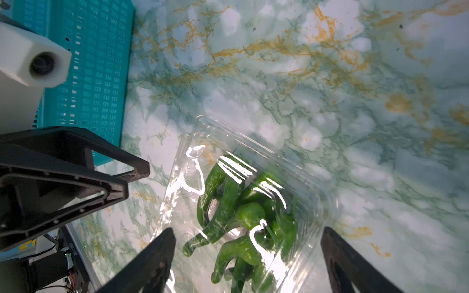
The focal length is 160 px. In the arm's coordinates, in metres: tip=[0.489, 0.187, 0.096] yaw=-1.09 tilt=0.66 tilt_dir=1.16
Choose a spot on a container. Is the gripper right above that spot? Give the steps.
Container: at (297, 191)
Going straight down, the gripper lands at: (274, 202)
Error right in the image ≈ 0.018 m
Error up in the image ≈ 0.009 m
Image right, in the arm's axes = (cos(yaw), sin(yaw)) = (cos(-1.09), sin(-1.09)) = (0.462, -0.887)
Image up, in the arm's axes = (-sin(yaw), cos(yaw)) = (0.887, 0.462)
Move = error right × image right + error up × image up = 0.018 × (0.462, -0.887) + 0.009 × (0.887, 0.462) = (0.016, -0.012) m
Goal = tip + move = (0.489, 0.187) + (0.016, -0.012) = (0.505, 0.175) m
Distance to move = √(0.016² + (-0.012)²) = 0.02000 m
Lined up (within 0.02 m)? 0.02000 ≥ 0.02, so no
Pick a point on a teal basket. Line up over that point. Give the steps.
Teal basket: at (88, 26)
Going straight down, the gripper lands at: (274, 202)
Error right in the image ≈ -0.264 m
Error up in the image ≈ 0.213 m
Image right, in the arm's axes = (cos(yaw), sin(yaw)) = (cos(-1.09), sin(-1.09)) = (0.462, -0.887)
Image up, in the arm's axes = (-sin(yaw), cos(yaw)) = (0.887, 0.462)
Move = error right × image right + error up × image up = -0.264 × (0.462, -0.887) + 0.213 × (0.887, 0.462) = (0.067, 0.333) m
Goal = tip + move = (0.489, 0.187) + (0.067, 0.333) = (0.556, 0.520) m
Distance to move = √(0.067² + 0.333²) = 0.340 m
Lined up before the move (within 0.02 m)? 0.340 ≥ 0.02, so no
